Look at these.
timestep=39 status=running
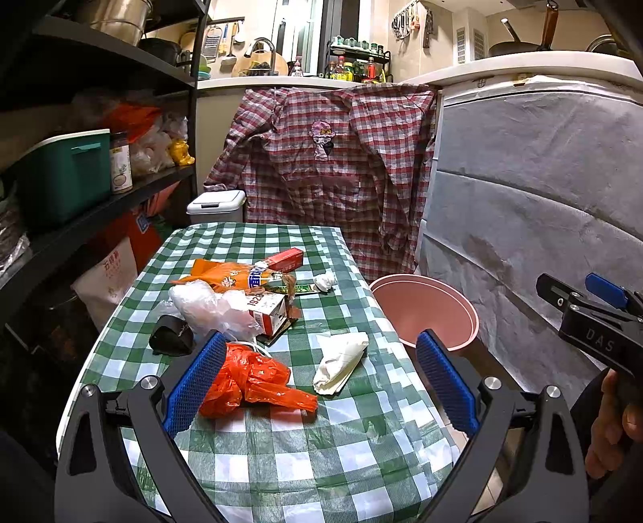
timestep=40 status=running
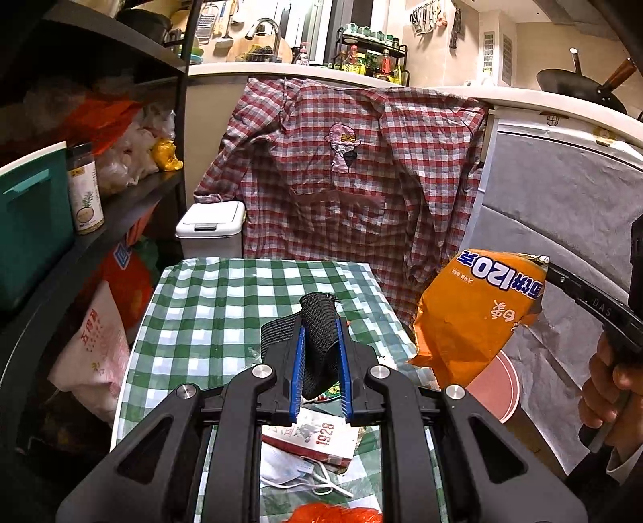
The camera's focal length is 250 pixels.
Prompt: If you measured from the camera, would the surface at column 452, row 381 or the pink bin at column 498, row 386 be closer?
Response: It looks like the surface at column 452, row 381 is nearer.

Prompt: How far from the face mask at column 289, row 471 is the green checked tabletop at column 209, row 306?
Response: Around 31.2cm, point to point.

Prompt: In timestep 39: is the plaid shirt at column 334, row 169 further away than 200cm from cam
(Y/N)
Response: N

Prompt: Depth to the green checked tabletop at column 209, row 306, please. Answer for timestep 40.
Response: It's about 40.7cm away.

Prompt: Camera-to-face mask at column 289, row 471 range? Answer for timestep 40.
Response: Around 18.0cm.

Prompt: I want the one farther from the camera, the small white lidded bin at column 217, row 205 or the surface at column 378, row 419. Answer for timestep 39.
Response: The small white lidded bin at column 217, row 205 is more distant.

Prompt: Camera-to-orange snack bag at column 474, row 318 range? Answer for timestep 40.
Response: Its depth is about 20.8cm.

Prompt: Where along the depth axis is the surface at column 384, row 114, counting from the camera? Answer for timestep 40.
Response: 58.1cm, roughly.

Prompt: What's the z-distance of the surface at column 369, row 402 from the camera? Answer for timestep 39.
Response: Approximately 24.1cm.

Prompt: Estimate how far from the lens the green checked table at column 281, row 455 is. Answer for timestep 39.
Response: 18.1cm from the camera.

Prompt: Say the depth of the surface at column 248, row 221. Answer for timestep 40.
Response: Close to 82.1cm.

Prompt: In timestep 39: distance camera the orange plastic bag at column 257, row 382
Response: Around 20.5cm.

